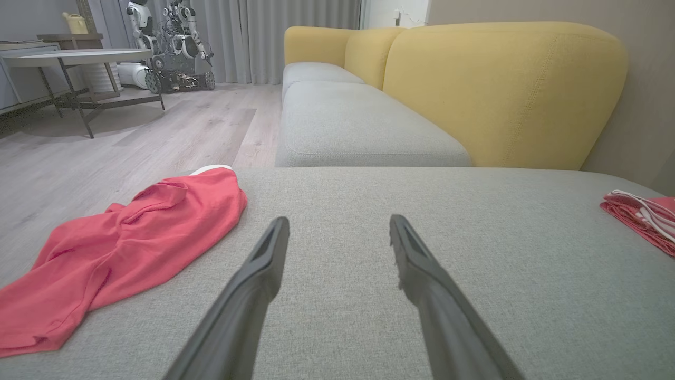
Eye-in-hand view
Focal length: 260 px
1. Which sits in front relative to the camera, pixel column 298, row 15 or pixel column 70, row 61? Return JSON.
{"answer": "pixel column 70, row 61"}
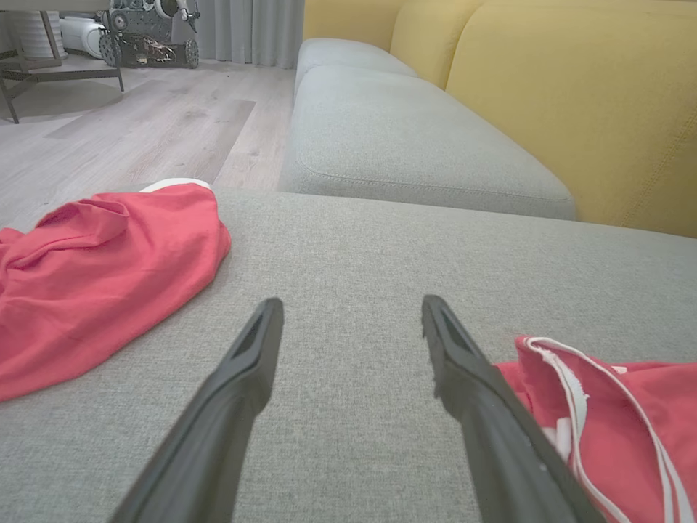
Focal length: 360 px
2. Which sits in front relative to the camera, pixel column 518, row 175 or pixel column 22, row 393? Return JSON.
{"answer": "pixel column 22, row 393"}
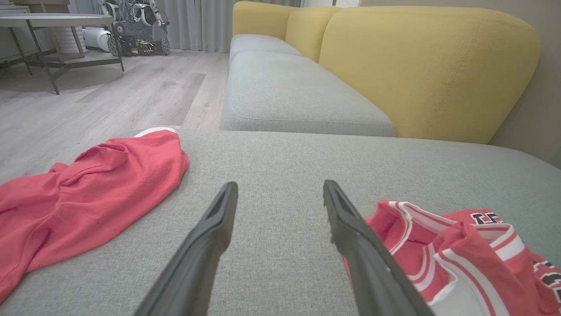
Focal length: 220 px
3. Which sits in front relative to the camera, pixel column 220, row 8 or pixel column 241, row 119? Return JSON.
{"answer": "pixel column 241, row 119"}
